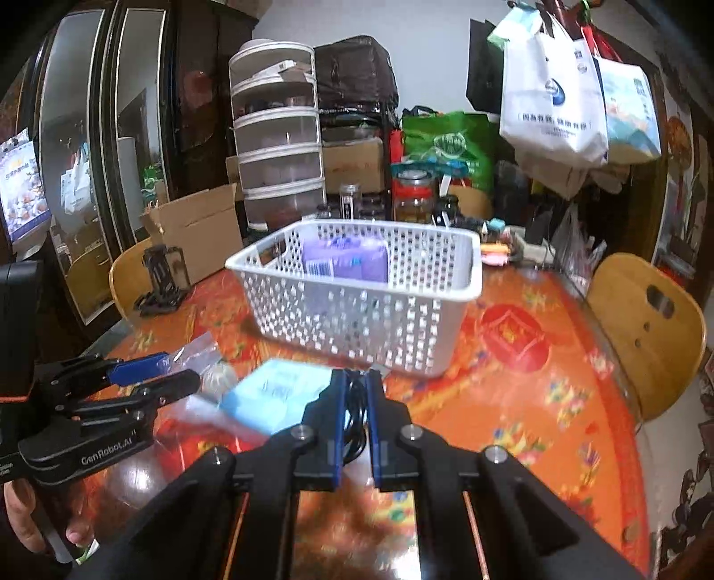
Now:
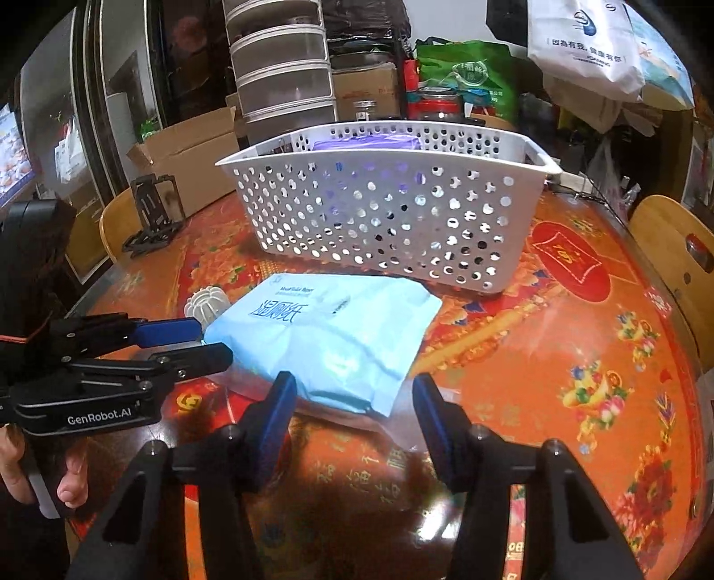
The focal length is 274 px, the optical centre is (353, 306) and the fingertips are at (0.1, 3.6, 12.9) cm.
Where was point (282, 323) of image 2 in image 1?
[279, 400]
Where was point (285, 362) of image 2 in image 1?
[281, 427]
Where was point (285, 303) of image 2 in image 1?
[281, 385]
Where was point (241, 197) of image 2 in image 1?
[245, 293]
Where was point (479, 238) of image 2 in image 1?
[419, 342]
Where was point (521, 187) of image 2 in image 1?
[446, 308]
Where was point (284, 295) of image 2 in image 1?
[280, 378]
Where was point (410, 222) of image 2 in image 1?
[369, 329]
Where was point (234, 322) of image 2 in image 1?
[242, 396]
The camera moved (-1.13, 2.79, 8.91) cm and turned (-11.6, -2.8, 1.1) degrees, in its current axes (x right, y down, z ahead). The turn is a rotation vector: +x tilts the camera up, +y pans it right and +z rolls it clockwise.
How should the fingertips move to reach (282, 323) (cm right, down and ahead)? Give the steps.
In image 1: (279, 400)
Lens distortion: too large to triangulate
Estimated depth ≈ 15.9 cm
Right of the camera = (x - centre x) * depth / focal length = (282 - 353) * 15.9 / 274 = -4.1 cm
Down from the camera = (y - centre y) * depth / focal length = (323 - 306) * 15.9 / 274 = 1.0 cm
Offset = (right, down, depth) - fingertips = (-4.1, 1.0, 15.9) - (0.1, 3.6, 12.9) = (-4.2, -2.6, 3.0) cm
Between the fingers? no
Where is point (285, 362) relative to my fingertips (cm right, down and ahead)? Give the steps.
In image 1: (281, 427)
Lens distortion: too large to triangulate
Estimated depth ≈ 13.3 cm
Right of the camera = (x - centre x) * depth / focal length = (285 - 353) * 13.3 / 274 = -3.3 cm
Down from the camera = (y - centre y) * depth / focal length = (362 - 306) * 13.3 / 274 = 2.7 cm
Offset = (right, down, depth) - fingertips = (-3.3, 2.7, 13.3) - (0.1, 3.6, 12.9) = (-3.4, -0.9, 0.4) cm
Between the fingers? maybe
